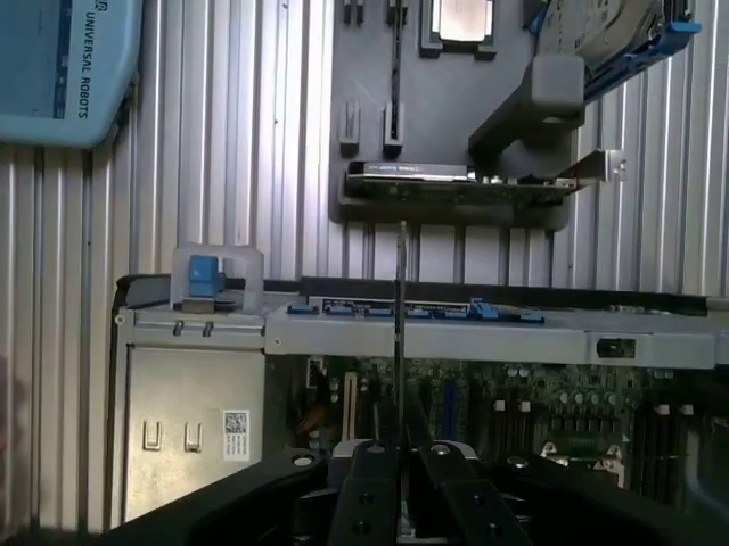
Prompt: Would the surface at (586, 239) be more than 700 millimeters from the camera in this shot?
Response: no

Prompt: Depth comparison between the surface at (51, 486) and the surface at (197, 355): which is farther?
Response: the surface at (51, 486)

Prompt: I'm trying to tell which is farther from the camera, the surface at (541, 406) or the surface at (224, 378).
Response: the surface at (541, 406)

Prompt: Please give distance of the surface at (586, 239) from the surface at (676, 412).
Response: ~163 millimeters

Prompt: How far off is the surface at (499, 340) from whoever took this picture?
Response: ~220 millimeters

